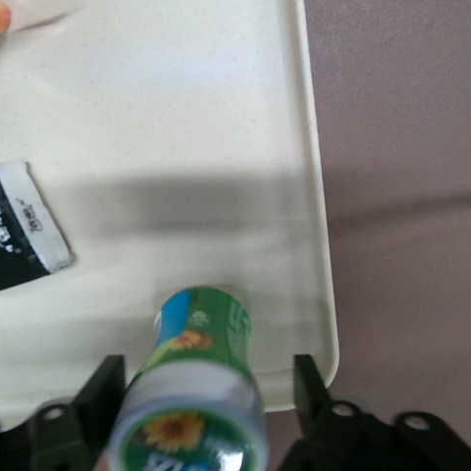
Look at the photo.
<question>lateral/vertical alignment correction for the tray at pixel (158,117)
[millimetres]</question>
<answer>26 mm left and 105 mm up to line up with the tray.</answer>
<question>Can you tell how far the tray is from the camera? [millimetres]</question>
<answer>I'd estimate 174 mm.</answer>
